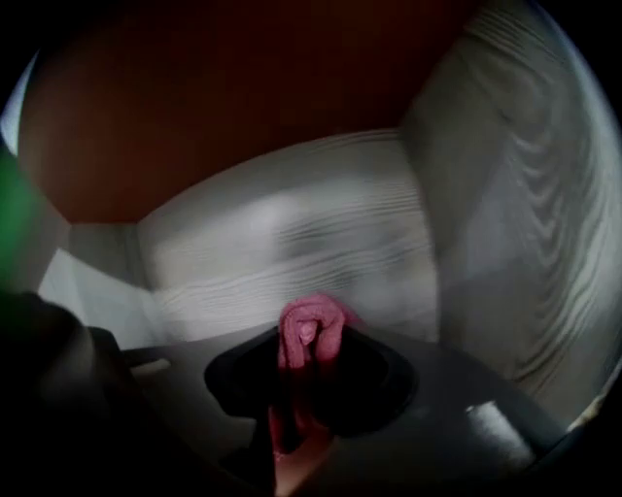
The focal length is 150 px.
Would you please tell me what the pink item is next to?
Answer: Black gripper-like parts
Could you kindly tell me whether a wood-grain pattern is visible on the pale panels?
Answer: Yes, it is visible.
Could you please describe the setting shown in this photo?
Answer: It looks like the inside of a box-like space with pale, wood-grained panels and a reddish-brown surface at the top.
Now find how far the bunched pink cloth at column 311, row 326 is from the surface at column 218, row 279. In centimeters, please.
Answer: 8.5 cm
